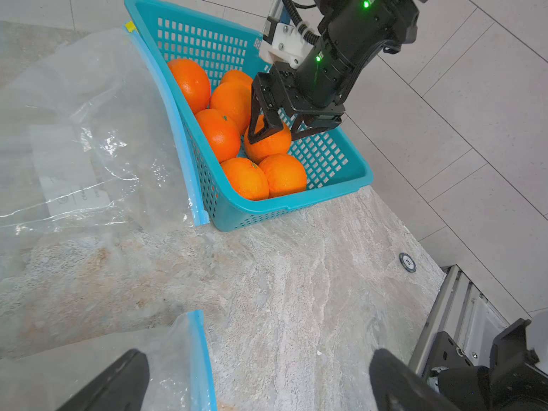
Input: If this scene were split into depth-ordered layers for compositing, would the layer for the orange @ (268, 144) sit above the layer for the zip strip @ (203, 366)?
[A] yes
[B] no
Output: B
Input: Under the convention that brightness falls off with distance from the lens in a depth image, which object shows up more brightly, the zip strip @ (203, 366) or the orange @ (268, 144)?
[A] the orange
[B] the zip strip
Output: B
